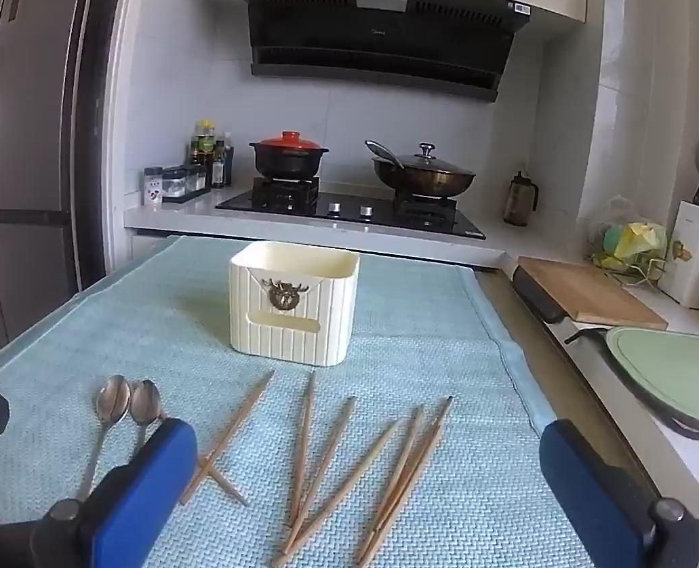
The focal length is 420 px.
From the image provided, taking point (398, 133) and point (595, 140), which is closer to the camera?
point (595, 140)

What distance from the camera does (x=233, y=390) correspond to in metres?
0.475

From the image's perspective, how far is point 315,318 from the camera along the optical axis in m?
0.526

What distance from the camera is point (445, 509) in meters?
0.335

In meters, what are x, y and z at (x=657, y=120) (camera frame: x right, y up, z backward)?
(0.862, 0.474, -0.870)

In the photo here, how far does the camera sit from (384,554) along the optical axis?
286 mm

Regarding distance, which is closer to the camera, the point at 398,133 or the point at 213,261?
the point at 213,261

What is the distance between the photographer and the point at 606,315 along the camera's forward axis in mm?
605

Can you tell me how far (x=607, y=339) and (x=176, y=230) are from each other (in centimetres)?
102.1

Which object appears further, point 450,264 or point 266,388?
point 450,264

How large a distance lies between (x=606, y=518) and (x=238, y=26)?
175.8 cm

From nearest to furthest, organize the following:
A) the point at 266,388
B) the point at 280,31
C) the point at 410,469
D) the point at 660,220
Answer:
1. the point at 410,469
2. the point at 266,388
3. the point at 660,220
4. the point at 280,31

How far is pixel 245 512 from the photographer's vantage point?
0.311 m

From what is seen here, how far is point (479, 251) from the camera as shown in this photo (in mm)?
1019

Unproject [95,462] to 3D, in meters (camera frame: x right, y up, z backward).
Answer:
(-0.252, -0.172, -0.326)

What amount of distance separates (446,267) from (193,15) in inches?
47.56

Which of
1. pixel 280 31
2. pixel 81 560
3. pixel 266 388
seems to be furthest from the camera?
pixel 280 31

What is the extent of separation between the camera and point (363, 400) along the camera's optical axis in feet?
1.607

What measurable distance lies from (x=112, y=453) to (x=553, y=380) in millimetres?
592

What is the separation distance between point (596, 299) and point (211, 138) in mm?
1338

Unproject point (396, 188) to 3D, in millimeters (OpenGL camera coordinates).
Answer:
(142, 290, -1232)

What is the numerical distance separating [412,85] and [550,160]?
0.547 metres

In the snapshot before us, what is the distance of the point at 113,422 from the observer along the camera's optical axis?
381 mm
